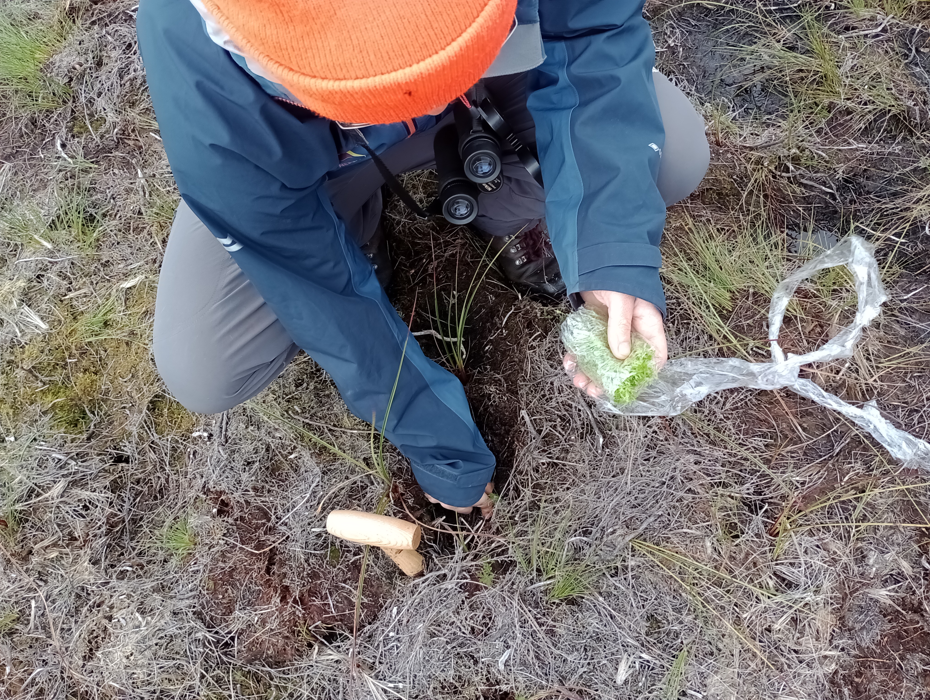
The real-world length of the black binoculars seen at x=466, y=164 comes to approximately 15 centimeters.
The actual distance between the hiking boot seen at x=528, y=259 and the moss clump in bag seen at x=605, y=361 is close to 31 centimeters.
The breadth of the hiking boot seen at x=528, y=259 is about 10 centimeters.
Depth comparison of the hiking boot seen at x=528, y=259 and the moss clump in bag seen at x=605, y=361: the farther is the hiking boot.
